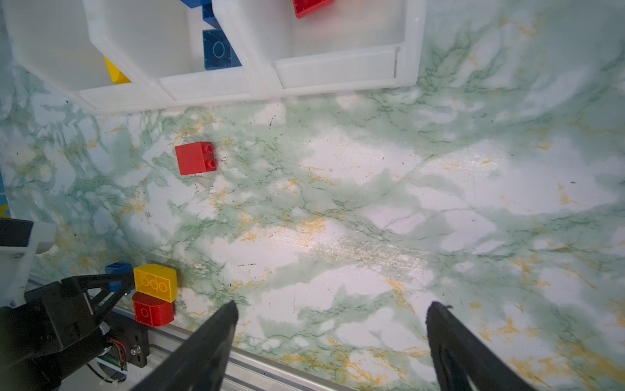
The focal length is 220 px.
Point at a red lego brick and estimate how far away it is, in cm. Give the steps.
Position in the image: (196, 158)
Opposite edges: (177, 161), (213, 155)
Apparent size = √((213 − 177)² + (161 − 155)²) = 36 px
Real size ≈ 4.1 cm
Depth = focal length × real size / apparent size = 220 × 4.1 / 36 = 25.1 cm
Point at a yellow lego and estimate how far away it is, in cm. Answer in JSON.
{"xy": [155, 277], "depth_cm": 28.4}
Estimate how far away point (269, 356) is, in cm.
27.8
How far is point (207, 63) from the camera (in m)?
0.206
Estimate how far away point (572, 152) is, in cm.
16.4
